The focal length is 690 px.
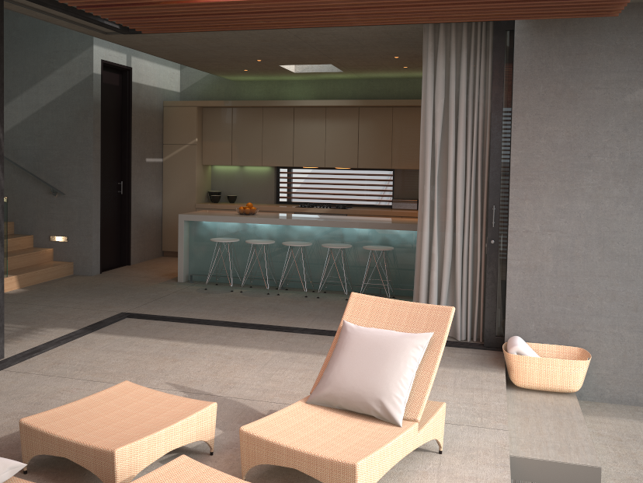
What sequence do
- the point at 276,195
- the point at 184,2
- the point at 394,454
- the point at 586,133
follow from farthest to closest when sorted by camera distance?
the point at 276,195 > the point at 586,133 > the point at 184,2 > the point at 394,454

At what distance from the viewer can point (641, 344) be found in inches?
227

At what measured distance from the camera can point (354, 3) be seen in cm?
478

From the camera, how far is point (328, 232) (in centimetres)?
869

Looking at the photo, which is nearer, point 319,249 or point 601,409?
point 601,409

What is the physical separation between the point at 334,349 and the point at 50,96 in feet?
22.7

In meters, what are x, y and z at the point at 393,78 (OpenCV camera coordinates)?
(1.13, -2.56, 10.66)

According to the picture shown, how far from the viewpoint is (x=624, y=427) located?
535 cm

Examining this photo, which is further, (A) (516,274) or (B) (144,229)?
(B) (144,229)

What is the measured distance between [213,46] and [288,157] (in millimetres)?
3263

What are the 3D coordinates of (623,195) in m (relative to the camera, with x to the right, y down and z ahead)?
(2.45, -0.38, 5.65)

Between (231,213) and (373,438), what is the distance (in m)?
6.10

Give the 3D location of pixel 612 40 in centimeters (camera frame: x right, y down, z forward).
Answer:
(236, -163, 554)

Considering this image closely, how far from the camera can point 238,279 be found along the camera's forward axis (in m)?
9.06

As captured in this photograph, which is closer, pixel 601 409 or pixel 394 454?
pixel 394 454

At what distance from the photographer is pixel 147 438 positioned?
3432mm

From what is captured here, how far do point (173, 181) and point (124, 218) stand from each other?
1227 millimetres

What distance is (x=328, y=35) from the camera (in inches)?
278

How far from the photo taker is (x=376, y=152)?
34.6 ft

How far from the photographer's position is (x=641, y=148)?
5580mm

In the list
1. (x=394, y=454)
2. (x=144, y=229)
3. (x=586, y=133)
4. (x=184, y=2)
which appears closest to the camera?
(x=394, y=454)

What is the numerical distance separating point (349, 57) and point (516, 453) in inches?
221

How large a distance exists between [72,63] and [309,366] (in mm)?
5919
